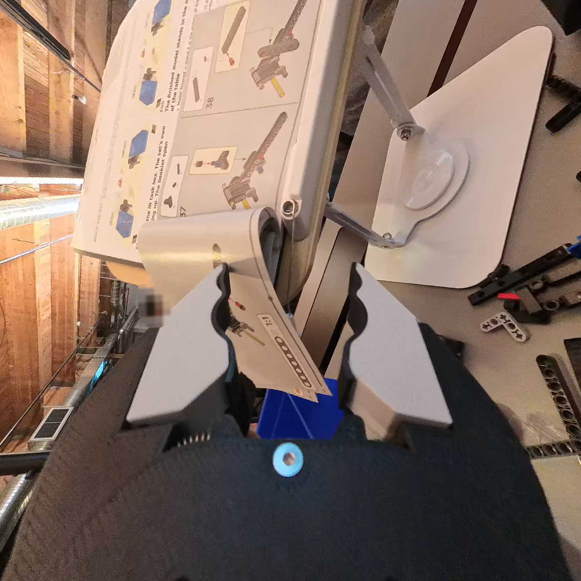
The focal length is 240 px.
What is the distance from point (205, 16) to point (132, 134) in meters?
0.124

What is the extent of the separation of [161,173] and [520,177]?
1.000ft

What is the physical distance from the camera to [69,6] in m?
3.558

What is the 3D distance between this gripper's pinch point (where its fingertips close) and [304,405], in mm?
187

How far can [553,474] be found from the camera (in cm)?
15.4

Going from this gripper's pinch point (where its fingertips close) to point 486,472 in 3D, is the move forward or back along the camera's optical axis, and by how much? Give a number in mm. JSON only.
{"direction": "back", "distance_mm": 101}

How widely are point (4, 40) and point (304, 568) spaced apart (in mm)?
5103

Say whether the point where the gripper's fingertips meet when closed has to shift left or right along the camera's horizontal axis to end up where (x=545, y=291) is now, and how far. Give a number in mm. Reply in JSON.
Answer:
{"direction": "right", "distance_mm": 175}

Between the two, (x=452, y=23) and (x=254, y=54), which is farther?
(x=452, y=23)

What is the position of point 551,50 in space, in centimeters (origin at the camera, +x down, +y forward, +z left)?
(-18.8, 19.1, -20.5)

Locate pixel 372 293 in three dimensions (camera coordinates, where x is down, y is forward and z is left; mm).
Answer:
(2, 105, -35)

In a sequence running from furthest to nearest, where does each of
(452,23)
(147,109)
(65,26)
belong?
1. (65,26)
2. (452,23)
3. (147,109)

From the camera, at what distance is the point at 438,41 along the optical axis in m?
0.301

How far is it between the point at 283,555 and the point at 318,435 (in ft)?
0.721

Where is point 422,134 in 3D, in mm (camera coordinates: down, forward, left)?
(-184, 288, -156)

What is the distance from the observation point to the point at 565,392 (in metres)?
0.150

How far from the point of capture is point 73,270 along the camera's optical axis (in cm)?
477.1

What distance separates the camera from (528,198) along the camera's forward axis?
0.190 metres

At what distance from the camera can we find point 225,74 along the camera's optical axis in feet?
0.656

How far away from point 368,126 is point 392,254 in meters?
0.251

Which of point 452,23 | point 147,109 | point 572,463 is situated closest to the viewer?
point 572,463

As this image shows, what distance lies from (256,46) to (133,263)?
212 millimetres

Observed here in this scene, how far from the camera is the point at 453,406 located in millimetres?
62

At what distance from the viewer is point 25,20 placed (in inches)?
101.22

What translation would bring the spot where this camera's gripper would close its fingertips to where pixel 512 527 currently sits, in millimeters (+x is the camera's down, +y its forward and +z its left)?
(58, -108, -40)

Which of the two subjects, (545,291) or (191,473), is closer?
(191,473)

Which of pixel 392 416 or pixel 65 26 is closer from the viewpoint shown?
pixel 392 416
